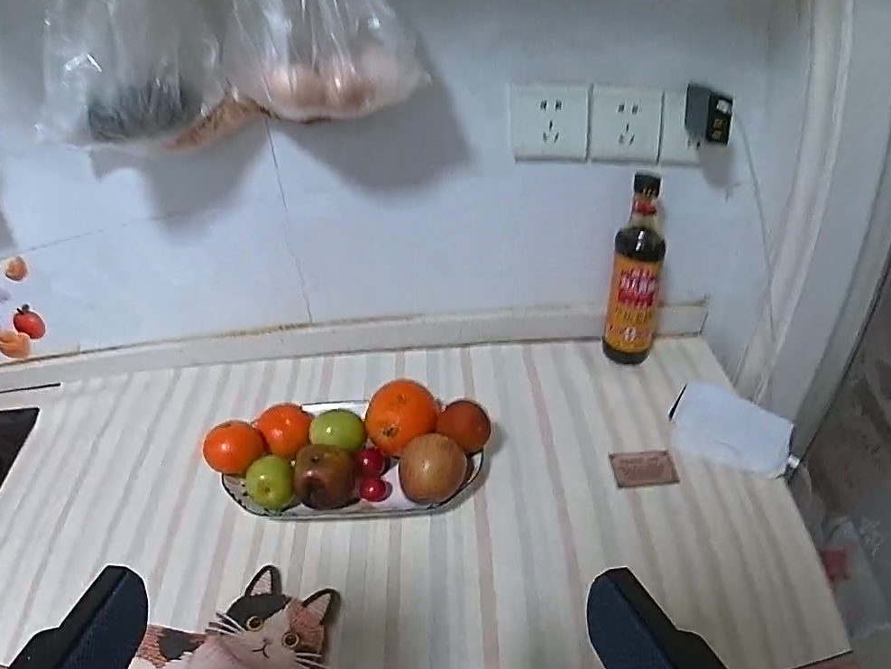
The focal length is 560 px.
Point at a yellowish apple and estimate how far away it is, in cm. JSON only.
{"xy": [433, 468], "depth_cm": 50.0}
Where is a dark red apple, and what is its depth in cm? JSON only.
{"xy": [325, 477], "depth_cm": 51.9}
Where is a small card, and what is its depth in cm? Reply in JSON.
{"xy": [642, 470], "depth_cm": 54.5}
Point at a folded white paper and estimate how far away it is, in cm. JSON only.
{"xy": [735, 430], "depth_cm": 53.7}
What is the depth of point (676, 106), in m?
0.483
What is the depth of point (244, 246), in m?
0.658
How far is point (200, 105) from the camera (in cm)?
47.4
